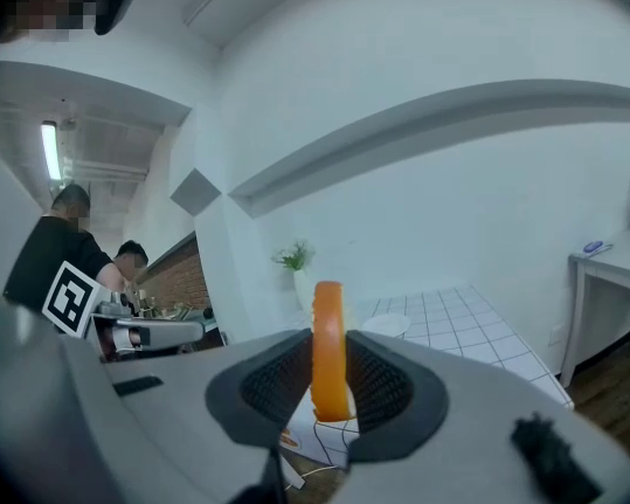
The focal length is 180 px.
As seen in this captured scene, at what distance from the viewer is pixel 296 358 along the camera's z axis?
9.5 centimetres

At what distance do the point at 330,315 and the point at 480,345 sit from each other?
413 millimetres

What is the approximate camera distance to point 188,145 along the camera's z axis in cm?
84.8

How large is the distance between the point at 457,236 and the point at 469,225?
0.221 feet

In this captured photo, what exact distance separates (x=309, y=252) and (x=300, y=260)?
6.1 cm

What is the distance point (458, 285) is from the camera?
0.584 metres

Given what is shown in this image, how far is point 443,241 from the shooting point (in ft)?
1.963

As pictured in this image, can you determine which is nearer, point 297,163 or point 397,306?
point 397,306

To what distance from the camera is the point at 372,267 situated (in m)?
0.757

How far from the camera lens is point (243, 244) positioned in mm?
986

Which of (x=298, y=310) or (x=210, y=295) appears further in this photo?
(x=210, y=295)

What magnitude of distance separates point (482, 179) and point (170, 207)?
7.791 feet

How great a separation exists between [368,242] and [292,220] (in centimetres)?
41.9

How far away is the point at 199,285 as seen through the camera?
5.218 ft

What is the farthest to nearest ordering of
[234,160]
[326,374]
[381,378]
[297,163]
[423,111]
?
1. [234,160]
2. [297,163]
3. [423,111]
4. [326,374]
5. [381,378]

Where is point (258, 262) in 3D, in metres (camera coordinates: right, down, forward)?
(-0.339, 0.065, 1.049)

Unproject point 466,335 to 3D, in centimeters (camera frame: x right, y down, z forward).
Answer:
(35.8, 20.8, 31.7)

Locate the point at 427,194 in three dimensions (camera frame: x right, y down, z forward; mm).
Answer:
(450, -228, 605)

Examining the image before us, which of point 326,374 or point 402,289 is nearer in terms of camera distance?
point 326,374

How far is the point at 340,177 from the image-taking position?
0.773m

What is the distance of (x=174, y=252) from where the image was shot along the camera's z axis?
178.6 cm

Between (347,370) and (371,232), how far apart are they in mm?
693

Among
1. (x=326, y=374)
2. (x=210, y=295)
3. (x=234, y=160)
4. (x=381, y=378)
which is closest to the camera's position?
(x=381, y=378)
